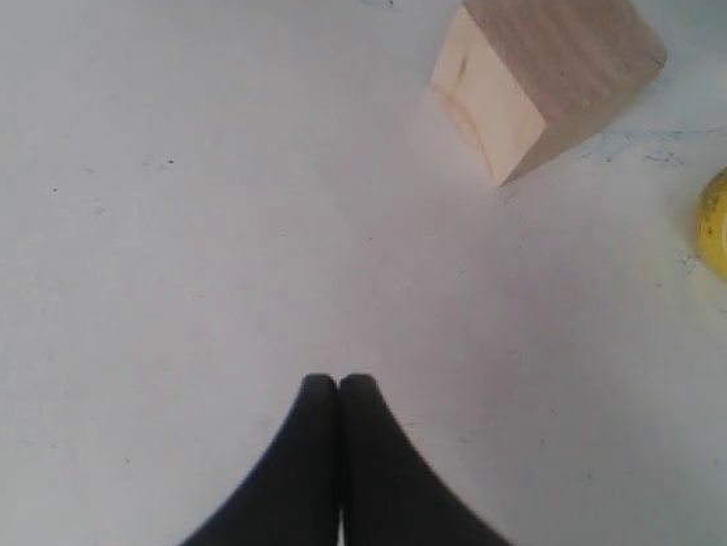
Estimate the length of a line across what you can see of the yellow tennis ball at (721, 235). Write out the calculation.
Actual size ≈ 4.3 cm
Opposite edges: (721, 171), (721, 276)
Apparent size = 276 − 171 = 105 px
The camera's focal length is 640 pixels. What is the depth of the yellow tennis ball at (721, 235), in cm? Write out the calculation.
Depth = focal length × actual size / apparent size = 640 × 4.3 / 105 = 26.2 cm
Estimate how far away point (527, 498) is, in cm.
25.4
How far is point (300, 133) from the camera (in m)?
0.30
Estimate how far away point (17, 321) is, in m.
0.27
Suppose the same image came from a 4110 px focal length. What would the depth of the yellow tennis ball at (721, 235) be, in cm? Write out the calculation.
Depth = focal length × actual size / apparent size = 4110 × 4.3 / 105 = 168.3 cm
